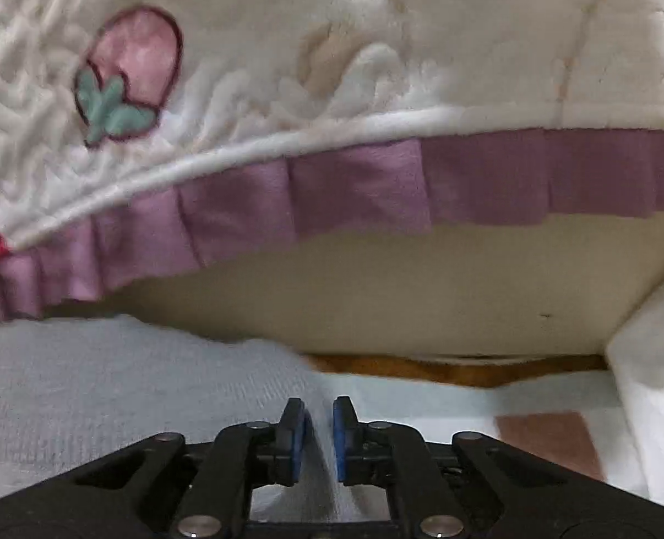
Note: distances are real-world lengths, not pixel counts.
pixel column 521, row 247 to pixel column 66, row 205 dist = 26.2 centimeters
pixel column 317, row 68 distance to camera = 16.6 centimeters
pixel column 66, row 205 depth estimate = 20.0 centimeters
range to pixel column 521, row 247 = 21.5 centimeters
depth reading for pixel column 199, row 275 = 22.7 centimeters
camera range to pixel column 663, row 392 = 22.9 centimeters
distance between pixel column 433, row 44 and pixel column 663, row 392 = 29.4 centimeters
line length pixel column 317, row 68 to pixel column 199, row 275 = 13.1 centimeters
